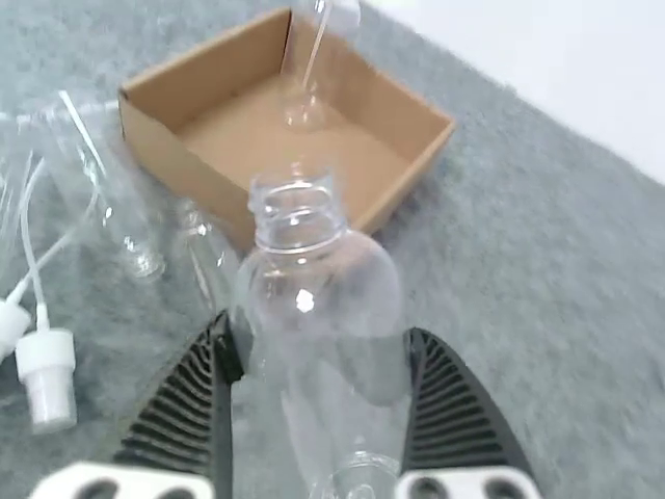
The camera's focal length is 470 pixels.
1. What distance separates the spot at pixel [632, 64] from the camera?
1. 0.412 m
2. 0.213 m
1
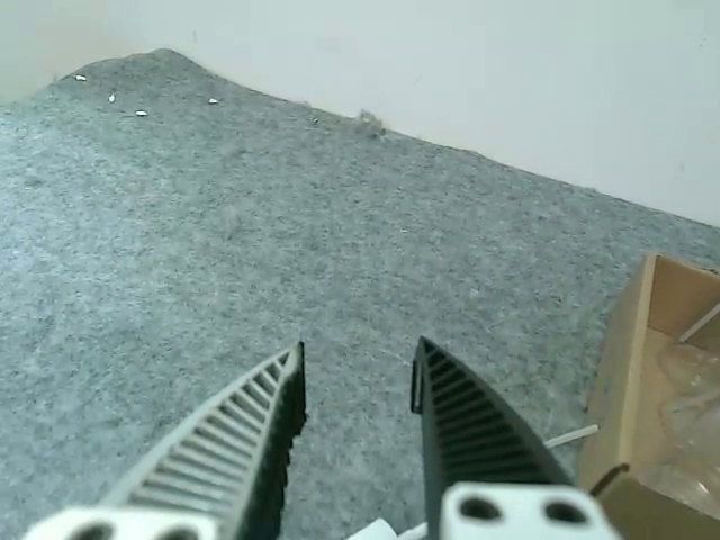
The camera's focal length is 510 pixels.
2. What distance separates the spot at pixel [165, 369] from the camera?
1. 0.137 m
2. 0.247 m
2
